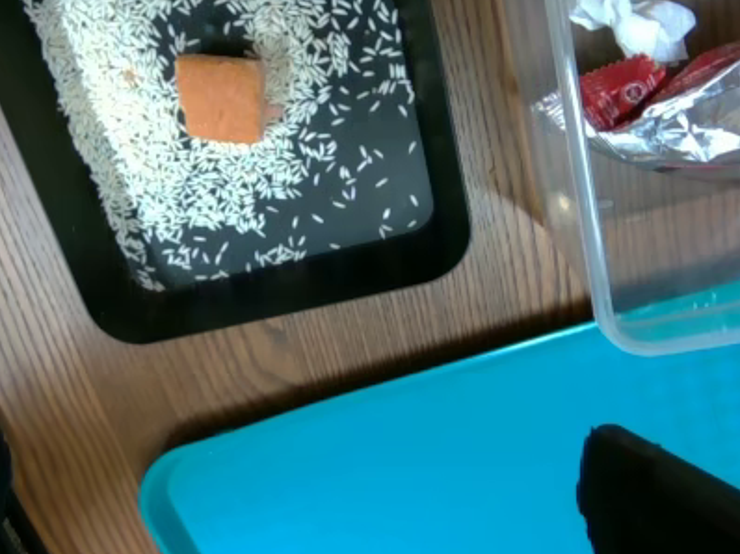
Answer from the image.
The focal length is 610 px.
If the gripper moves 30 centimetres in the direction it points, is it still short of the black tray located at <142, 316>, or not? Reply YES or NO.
NO

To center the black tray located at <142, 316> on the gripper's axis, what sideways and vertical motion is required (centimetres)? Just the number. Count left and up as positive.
+8.0, -10.5

